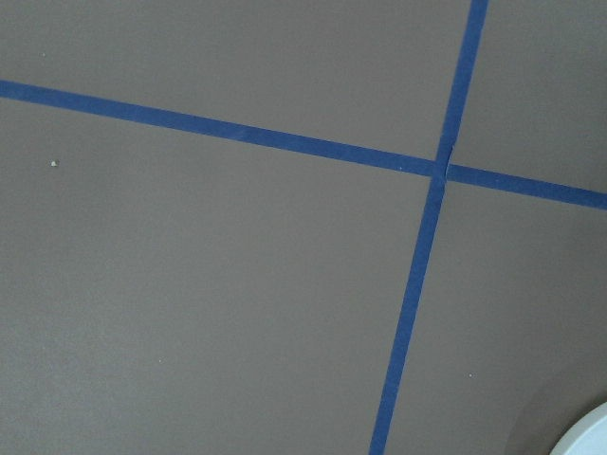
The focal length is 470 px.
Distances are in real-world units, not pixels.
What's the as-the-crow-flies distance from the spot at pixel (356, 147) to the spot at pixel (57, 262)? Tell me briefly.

They're about 0.204 metres apart.

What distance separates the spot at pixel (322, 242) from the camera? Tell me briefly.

The spot at pixel (322, 242) sits about 0.295 metres away.

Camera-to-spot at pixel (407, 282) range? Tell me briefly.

That's 0.300 metres.

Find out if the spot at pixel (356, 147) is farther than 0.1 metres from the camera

yes

